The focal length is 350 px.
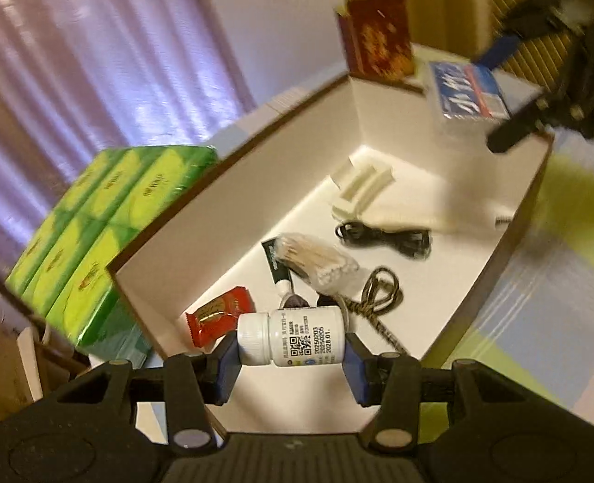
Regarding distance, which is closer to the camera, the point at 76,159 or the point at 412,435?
the point at 412,435

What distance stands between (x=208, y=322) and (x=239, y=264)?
88mm

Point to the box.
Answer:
(504, 257)

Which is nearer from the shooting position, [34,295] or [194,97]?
[34,295]

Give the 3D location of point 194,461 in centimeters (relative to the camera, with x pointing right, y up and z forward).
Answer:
(-1.9, -4.0, 5.2)

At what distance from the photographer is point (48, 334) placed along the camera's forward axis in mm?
1110

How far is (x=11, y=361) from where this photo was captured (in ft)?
2.51

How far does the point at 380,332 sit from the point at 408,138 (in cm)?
23.1

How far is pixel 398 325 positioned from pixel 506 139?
0.19 meters

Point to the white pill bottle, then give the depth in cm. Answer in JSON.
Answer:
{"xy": [290, 337], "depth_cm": 13.7}

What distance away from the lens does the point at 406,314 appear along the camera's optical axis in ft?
0.97

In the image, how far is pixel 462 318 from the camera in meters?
0.20

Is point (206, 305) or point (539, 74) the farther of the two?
point (539, 74)

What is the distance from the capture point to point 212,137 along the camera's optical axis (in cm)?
57.7

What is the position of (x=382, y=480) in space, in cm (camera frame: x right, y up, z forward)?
(1.5, -4.0, 4.7)

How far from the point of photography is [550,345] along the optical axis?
23.5 cm

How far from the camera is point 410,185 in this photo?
15.35 inches

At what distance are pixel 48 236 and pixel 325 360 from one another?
42.3 centimetres

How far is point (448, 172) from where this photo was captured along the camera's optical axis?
0.37 m
